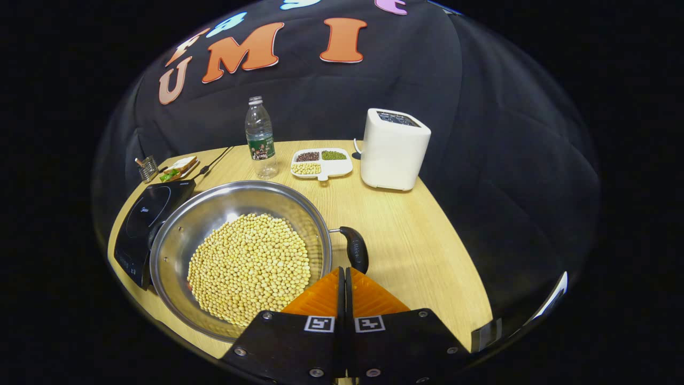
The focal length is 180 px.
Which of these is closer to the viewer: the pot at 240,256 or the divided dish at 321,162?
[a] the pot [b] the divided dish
[a] the pot
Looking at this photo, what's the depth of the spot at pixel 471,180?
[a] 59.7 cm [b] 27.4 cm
[a] 59.7 cm
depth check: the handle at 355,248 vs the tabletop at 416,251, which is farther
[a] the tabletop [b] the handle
[a] the tabletop
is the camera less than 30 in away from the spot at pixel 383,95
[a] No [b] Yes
[b] Yes
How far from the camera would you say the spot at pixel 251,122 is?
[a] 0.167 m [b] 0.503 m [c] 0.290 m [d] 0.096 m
[c] 0.290 m
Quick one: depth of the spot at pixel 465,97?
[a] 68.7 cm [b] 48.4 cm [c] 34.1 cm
[b] 48.4 cm
